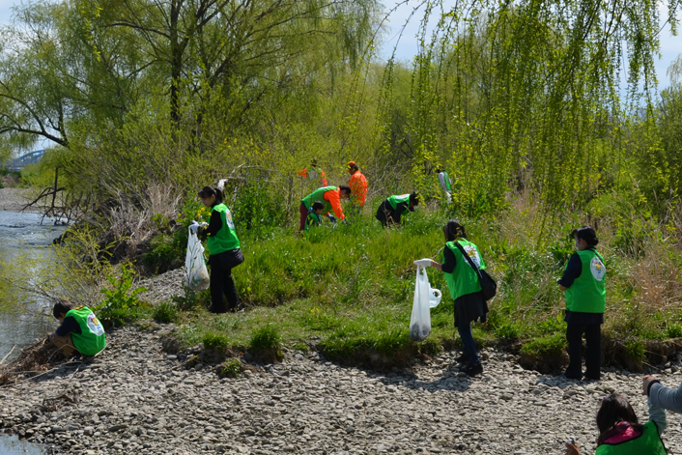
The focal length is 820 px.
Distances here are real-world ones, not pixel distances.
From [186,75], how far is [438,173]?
7669mm

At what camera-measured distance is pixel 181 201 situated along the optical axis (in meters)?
19.8

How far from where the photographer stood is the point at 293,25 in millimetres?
24551

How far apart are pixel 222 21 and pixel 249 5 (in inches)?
35.3

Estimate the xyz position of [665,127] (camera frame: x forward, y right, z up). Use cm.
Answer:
(1612, 645, 200)

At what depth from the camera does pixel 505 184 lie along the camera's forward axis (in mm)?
4831

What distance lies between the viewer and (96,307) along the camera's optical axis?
503 inches

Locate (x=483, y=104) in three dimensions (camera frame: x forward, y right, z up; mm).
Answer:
(4610, 799, 685)

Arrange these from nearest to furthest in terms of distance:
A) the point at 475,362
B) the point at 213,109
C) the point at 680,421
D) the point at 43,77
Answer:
the point at 680,421
the point at 475,362
the point at 213,109
the point at 43,77

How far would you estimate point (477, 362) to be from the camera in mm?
10294

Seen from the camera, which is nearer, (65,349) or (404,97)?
(65,349)

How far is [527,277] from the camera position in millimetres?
12954

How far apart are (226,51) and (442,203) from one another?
8726 millimetres

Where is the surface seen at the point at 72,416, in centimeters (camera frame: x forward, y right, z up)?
(918, -293, -208)

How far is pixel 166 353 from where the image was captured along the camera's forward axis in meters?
11.3

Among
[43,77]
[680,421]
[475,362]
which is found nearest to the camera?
[680,421]

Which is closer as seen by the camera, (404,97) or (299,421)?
(299,421)

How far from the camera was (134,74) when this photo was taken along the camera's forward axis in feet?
80.4

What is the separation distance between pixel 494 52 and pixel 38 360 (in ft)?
29.8

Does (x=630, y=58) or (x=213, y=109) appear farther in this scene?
(x=213, y=109)

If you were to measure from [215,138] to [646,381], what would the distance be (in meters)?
17.3

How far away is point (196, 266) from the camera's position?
487 inches

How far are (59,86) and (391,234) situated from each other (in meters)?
15.7
